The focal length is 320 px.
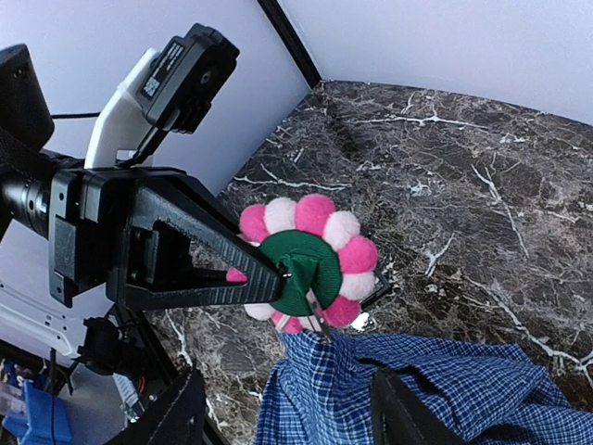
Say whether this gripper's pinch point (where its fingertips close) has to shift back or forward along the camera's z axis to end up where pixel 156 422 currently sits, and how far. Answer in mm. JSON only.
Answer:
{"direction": "back", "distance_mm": 34}

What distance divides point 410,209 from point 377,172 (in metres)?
0.098

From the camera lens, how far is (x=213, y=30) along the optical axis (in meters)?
0.125

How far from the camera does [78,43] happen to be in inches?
16.48

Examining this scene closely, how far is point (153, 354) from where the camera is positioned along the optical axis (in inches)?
20.05

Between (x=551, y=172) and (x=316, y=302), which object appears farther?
(x=551, y=172)

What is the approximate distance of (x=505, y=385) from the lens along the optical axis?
0.576 feet

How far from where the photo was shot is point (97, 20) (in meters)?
0.425

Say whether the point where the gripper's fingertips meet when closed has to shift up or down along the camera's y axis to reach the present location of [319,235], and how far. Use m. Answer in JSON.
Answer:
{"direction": "up", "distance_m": 0.046}

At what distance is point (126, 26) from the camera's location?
0.464 m

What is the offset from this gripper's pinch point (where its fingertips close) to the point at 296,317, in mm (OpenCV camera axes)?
(4, -6, 57)

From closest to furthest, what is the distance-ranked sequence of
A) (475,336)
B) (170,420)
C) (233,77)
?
1. (170,420)
2. (475,336)
3. (233,77)

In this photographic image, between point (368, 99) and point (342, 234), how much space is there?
23.01 inches

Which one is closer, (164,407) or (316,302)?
(164,407)

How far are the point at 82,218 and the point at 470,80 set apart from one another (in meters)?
0.613

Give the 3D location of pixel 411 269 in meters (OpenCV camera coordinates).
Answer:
(0.161, 0.060, 0.389)

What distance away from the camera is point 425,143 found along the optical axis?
0.490 m

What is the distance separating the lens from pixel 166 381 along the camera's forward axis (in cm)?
47.0

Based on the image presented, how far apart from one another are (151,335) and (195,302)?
1.626 feet

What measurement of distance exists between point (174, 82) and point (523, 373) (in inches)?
12.29

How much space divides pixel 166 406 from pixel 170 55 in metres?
0.139

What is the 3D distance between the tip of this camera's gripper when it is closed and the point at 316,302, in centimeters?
4.8

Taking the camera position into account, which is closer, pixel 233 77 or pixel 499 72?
pixel 499 72

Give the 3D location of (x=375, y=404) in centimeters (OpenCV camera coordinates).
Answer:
(2.8, 5.7, 8.7)

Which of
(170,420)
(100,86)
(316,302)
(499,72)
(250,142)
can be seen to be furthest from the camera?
(250,142)

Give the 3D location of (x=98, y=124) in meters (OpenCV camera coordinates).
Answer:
(-0.092, -0.048, 0.131)

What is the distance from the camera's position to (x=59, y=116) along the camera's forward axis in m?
0.441
